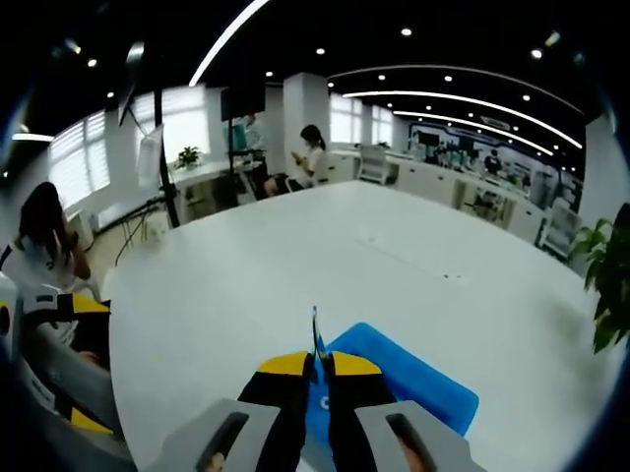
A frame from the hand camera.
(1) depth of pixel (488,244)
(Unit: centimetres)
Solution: It's 49.7 centimetres away.
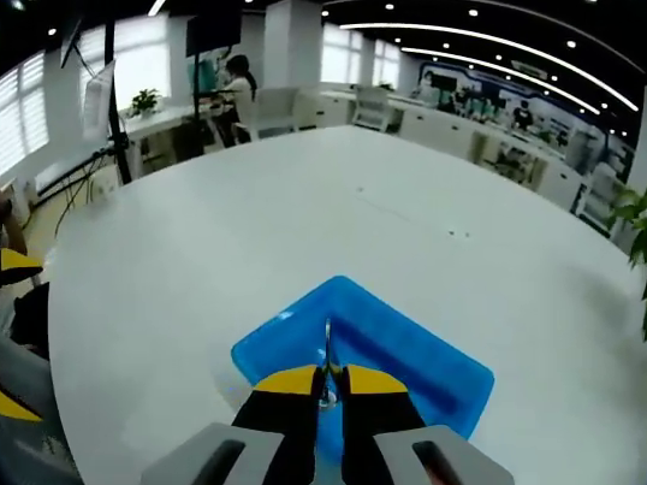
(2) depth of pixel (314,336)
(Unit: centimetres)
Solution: It's 22.9 centimetres away.
